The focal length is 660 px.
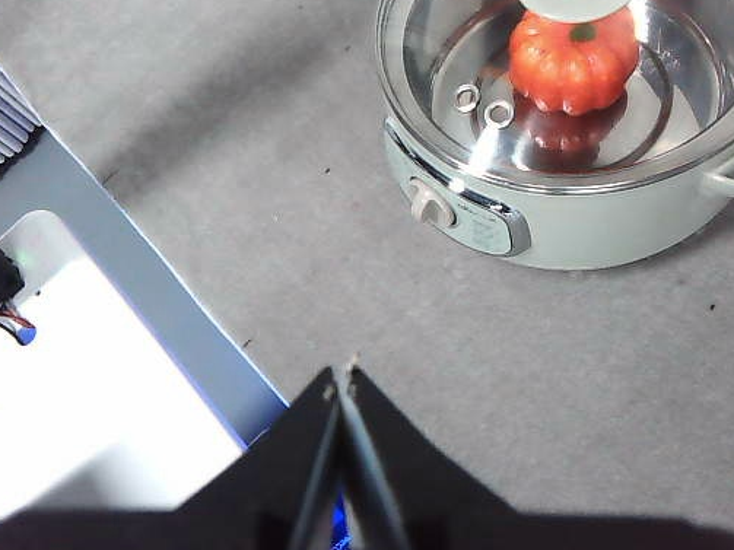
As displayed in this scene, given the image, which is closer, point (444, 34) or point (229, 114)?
point (444, 34)

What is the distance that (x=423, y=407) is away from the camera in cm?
46.3

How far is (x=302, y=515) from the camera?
0.082 meters

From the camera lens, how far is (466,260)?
492 millimetres

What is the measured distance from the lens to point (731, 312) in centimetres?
44.1

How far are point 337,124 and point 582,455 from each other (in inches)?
12.60

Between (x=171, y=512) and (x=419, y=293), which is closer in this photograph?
(x=171, y=512)

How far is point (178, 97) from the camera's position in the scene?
1.990 feet

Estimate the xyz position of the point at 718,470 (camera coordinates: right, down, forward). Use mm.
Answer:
(212, 118, 412)

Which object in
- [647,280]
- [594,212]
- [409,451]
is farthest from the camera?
[647,280]

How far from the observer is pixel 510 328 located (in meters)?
0.468

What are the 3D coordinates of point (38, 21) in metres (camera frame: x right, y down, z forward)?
(-0.349, -0.270, 0.683)

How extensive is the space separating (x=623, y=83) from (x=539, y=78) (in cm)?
5.6

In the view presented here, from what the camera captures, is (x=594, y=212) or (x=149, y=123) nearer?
(x=594, y=212)

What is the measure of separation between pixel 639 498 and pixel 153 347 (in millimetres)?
360

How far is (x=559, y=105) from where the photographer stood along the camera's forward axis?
1.428ft

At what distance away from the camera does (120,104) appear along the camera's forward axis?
2.031 ft

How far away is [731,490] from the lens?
0.407m

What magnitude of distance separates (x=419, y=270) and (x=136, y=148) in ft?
0.962

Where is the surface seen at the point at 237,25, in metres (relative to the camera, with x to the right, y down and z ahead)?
(-0.124, -0.240, 0.622)

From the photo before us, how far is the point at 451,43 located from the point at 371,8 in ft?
0.468

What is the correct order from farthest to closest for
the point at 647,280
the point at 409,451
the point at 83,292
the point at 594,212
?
the point at 83,292, the point at 647,280, the point at 594,212, the point at 409,451

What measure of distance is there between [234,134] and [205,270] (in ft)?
0.424
